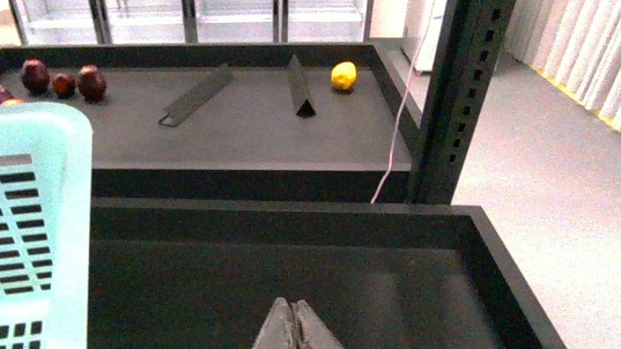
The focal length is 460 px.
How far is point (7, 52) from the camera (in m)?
1.44
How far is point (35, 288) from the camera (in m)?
0.43
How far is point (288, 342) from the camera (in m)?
0.08
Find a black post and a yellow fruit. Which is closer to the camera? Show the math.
Black post: at (460, 58), depth ~ 59.4 cm
Yellow fruit: at (344, 74), depth ~ 120.6 cm
Comparison: 59.4 < 120.6
Answer: black post
